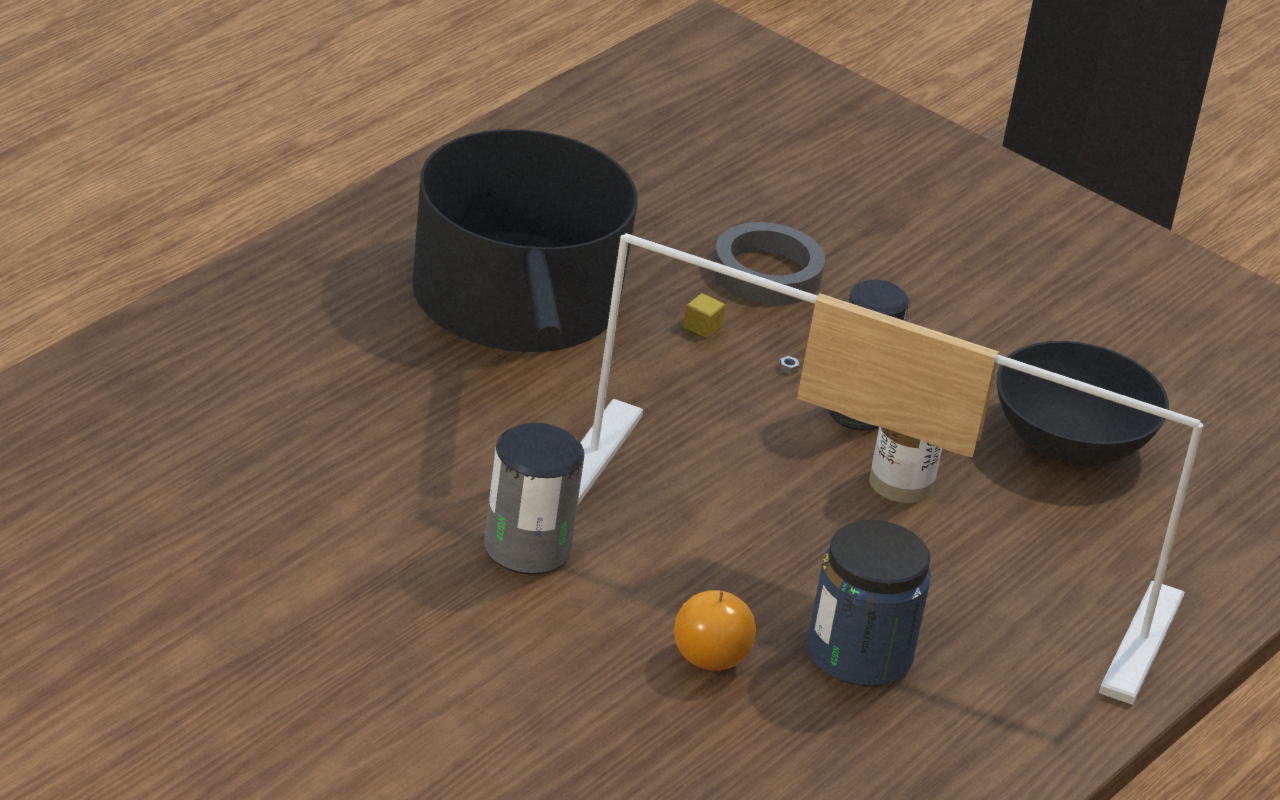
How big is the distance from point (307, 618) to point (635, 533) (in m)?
0.312

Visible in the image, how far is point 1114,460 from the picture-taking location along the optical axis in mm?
3363

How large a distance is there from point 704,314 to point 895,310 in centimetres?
22.3

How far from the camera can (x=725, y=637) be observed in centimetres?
305.6

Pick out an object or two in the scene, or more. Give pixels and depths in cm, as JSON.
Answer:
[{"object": "jar", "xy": [869, 603], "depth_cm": 304.5}, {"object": "bowl", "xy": [1076, 413], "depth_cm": 344.8}]

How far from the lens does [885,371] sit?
3.133 m

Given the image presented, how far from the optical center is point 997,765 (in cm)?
304.1

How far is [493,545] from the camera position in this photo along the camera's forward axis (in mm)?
3162

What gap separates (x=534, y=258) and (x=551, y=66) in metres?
1.807

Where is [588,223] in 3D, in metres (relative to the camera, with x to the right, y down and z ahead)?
(-0.048, -0.166, 3.546)

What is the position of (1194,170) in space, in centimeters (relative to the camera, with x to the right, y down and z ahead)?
(75.1, -31.1, 510.4)

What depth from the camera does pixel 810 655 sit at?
3.115m

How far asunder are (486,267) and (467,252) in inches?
0.86

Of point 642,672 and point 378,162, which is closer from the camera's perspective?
point 642,672

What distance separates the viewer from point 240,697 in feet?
9.825

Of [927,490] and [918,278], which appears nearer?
[927,490]

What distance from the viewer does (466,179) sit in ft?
11.566

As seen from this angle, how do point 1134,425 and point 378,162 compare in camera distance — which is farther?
point 378,162
